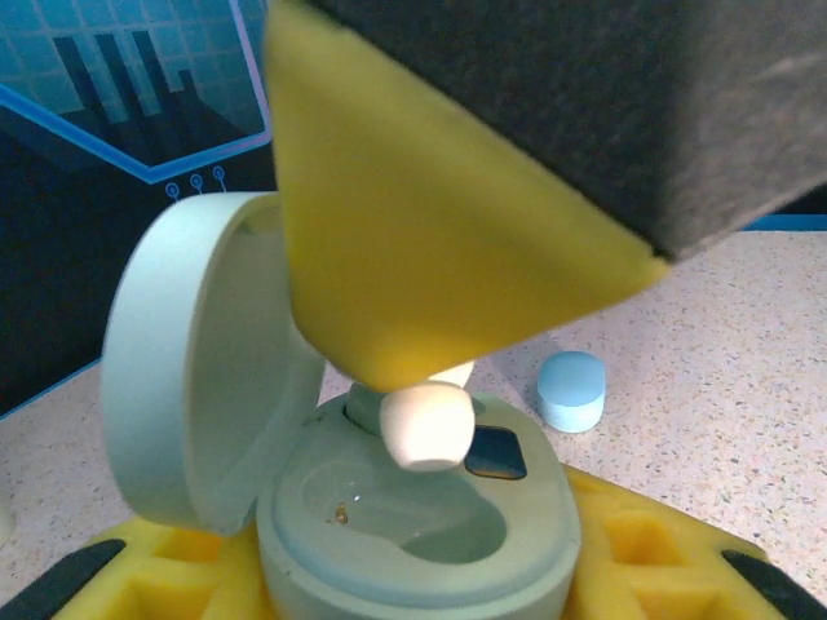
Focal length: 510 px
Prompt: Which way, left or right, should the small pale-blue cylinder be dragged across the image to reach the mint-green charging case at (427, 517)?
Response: left

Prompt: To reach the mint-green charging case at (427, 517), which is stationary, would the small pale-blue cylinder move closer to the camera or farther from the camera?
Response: closer

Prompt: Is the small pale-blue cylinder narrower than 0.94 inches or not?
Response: no

